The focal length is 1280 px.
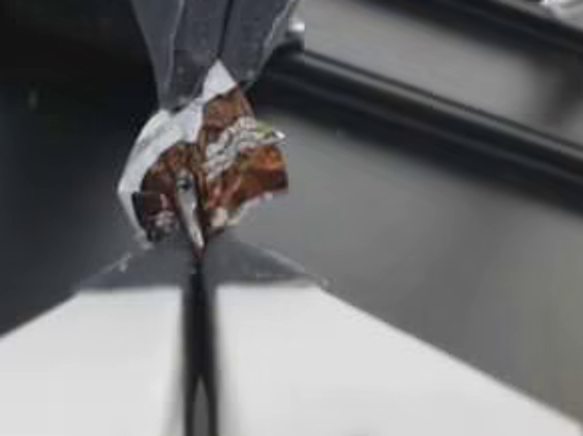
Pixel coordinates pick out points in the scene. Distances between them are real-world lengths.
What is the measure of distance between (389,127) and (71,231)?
8.37 inches

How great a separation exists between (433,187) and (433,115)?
53mm

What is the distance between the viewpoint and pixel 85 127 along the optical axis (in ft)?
1.788

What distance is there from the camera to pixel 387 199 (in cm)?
59.0

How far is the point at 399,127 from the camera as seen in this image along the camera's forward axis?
0.648 metres

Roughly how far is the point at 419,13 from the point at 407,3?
1.1cm

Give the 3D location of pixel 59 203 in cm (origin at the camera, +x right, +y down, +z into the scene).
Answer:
(-9.1, -0.6, 49.8)

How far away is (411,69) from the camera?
0.703m

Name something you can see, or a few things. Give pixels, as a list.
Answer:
- candy (205, 165)

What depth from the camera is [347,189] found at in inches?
22.97

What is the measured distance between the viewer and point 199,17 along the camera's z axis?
171 millimetres

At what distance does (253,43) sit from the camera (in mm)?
174

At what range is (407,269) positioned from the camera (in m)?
0.552

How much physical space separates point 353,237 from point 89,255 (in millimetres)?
129

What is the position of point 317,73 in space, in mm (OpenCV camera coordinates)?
(13, -72, 636)
